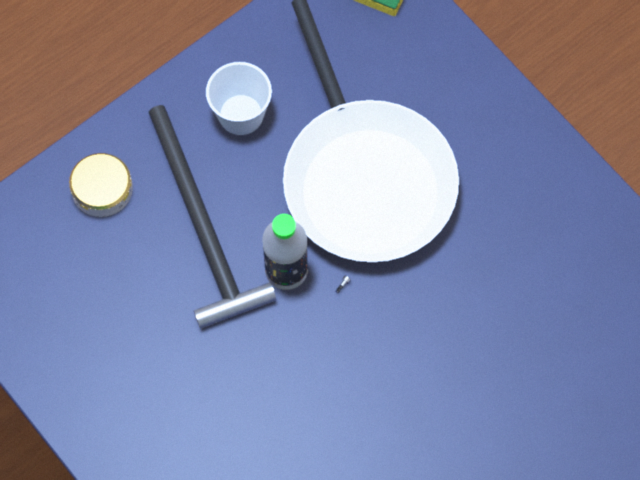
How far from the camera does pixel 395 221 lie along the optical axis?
2.633 meters

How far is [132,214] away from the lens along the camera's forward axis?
8.668 ft

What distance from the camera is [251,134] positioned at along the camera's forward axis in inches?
105.74

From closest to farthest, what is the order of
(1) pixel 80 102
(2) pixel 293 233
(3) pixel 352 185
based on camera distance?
(2) pixel 293 233 → (3) pixel 352 185 → (1) pixel 80 102

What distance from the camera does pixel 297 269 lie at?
2.542 metres

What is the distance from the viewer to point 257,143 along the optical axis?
2.681 metres

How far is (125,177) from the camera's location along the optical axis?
2.624m

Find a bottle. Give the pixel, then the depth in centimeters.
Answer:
(285, 252), 248.5 centimeters

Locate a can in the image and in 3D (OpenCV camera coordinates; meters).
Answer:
(101, 184), at (-0.300, -0.076, 2.620)

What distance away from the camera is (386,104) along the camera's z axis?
2.653 m

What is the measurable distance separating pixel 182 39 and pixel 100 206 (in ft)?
2.854

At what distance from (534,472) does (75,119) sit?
1.228m

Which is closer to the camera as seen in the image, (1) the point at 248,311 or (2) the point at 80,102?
(1) the point at 248,311

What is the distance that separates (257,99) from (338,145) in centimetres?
13.3

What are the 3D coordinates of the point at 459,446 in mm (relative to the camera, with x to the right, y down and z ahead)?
(185, 273, 2521)

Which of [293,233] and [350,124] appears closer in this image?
[293,233]

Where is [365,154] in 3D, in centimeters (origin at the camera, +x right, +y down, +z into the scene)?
(6.4, -12.0, 267.0)

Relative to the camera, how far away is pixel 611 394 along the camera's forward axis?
254.7cm

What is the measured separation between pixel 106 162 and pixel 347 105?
1.126 ft
